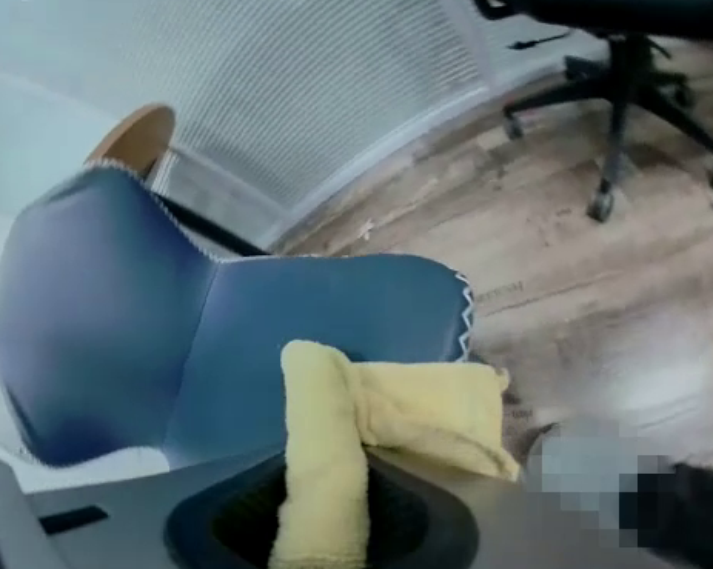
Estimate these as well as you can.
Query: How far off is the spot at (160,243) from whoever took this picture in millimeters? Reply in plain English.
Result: Approximately 275 mm.
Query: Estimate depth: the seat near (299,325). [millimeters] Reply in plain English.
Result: Approximately 166 mm.
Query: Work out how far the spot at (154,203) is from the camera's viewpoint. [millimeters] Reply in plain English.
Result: Estimated at 258 mm.
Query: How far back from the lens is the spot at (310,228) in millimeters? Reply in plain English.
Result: That's 1100 mm.
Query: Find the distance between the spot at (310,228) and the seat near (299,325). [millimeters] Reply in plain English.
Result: That's roughly 996 mm.
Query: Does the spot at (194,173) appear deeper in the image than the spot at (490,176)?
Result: Yes
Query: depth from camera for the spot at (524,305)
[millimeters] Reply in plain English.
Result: Depth: 430 mm.
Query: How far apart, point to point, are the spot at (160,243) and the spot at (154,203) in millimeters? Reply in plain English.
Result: Somewhere around 58 mm.
